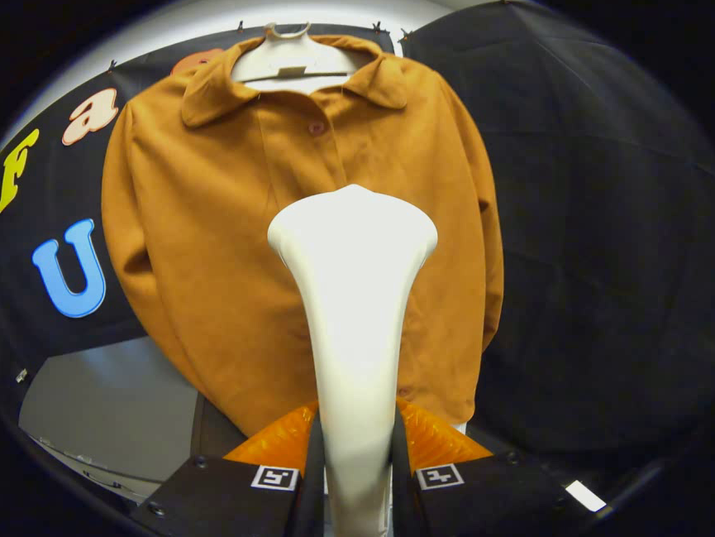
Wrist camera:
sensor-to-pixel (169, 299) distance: 0.201 m
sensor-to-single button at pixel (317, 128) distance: 0.221 m
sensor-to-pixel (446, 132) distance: 0.271 m
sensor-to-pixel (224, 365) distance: 0.222 m
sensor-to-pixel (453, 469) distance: 0.057 m
